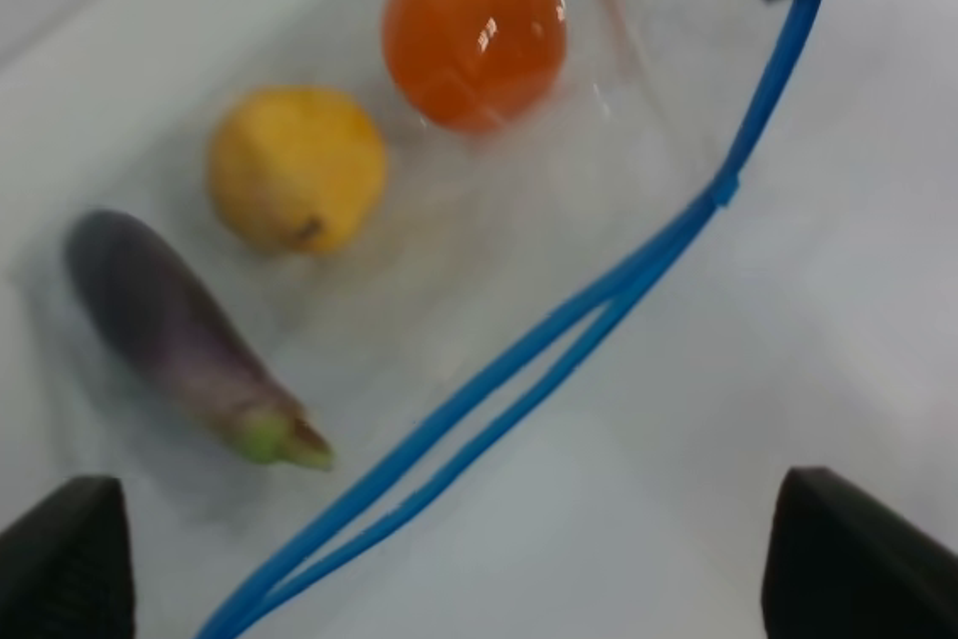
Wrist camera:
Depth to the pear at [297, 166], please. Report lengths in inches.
Approx. 15.3 in.
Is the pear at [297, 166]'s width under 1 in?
No.
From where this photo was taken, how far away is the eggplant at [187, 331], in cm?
Approx. 38.7 cm.
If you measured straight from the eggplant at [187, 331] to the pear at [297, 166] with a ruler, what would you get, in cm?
Approx. 7.4 cm.
